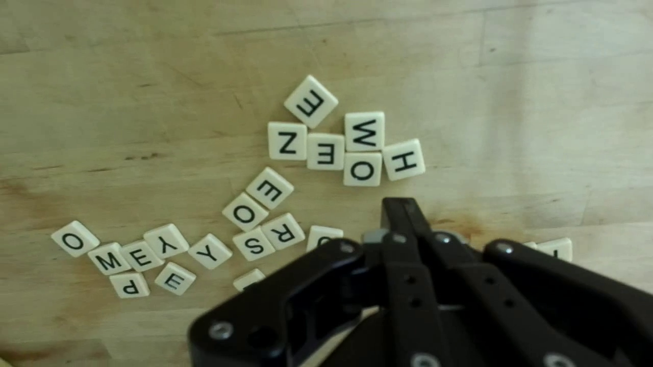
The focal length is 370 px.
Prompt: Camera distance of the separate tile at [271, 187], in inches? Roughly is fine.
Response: 8 in

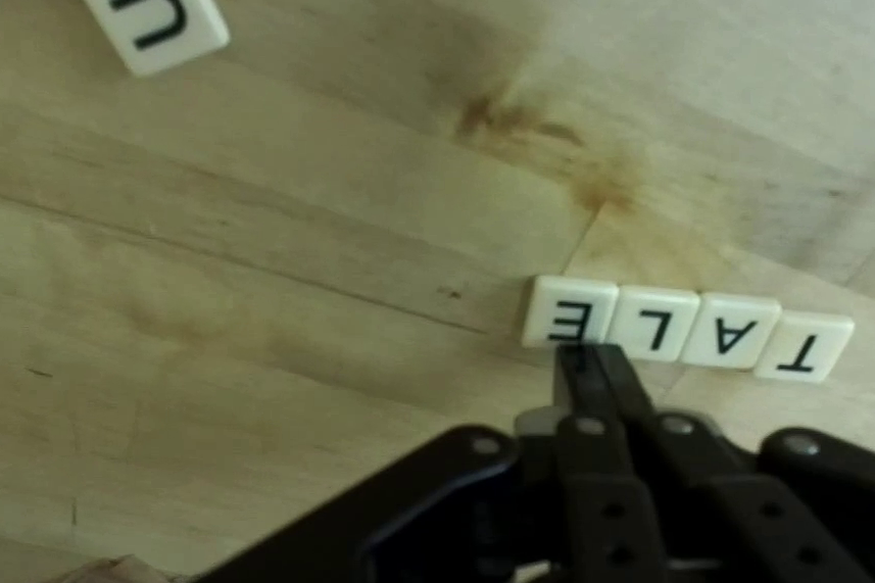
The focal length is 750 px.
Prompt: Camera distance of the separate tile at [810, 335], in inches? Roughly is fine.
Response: 7 in

